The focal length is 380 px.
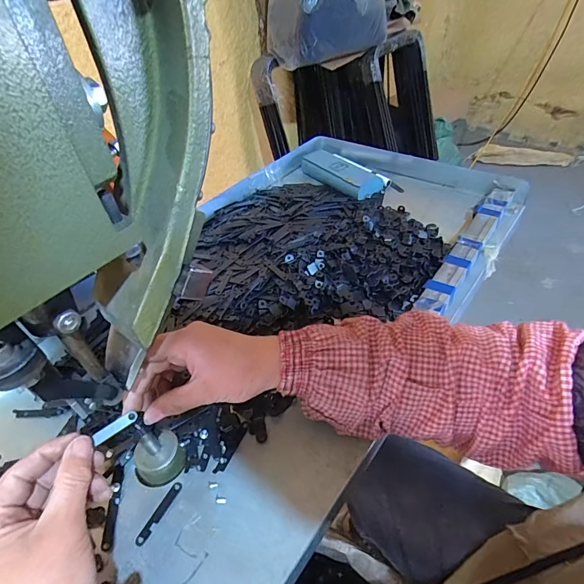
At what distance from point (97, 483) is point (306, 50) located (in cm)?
136.9

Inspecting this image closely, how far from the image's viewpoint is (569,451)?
28.7 centimetres

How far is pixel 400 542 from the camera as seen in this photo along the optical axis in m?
0.50

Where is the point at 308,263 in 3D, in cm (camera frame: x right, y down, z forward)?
(2.2, -3.9, 51.7)

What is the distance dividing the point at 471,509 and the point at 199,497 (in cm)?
35.1

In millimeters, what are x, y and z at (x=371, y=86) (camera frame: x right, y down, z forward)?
(308, -798, 1498)

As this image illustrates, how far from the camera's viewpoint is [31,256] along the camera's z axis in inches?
6.65

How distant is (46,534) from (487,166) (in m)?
2.54

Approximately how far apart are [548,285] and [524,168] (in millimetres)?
1004

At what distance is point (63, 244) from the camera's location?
0.584 ft

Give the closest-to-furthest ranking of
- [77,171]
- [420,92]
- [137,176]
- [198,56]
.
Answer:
[77,171] < [198,56] < [137,176] < [420,92]

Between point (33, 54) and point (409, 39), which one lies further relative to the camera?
point (409, 39)

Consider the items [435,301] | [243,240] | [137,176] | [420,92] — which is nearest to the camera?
[137,176]

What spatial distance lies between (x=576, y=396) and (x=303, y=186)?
0.52 metres

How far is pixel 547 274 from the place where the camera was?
164.4cm

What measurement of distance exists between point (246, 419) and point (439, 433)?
0.582ft

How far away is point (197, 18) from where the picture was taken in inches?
7.27

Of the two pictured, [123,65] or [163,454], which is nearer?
[123,65]

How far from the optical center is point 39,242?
0.556ft

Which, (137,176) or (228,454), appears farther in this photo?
(228,454)

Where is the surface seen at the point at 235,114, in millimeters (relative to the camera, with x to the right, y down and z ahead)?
(-214, -678, 1468)

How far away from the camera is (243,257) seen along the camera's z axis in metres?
0.54

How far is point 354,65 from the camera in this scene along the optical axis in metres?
1.41
